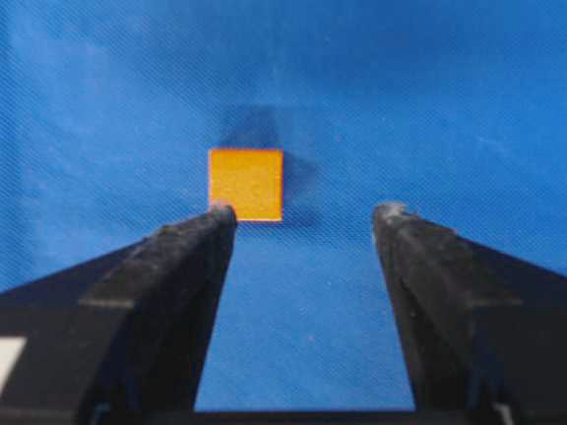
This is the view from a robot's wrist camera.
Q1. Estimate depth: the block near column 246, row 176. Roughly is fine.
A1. 22 cm

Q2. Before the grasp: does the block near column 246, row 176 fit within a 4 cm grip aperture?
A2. Yes

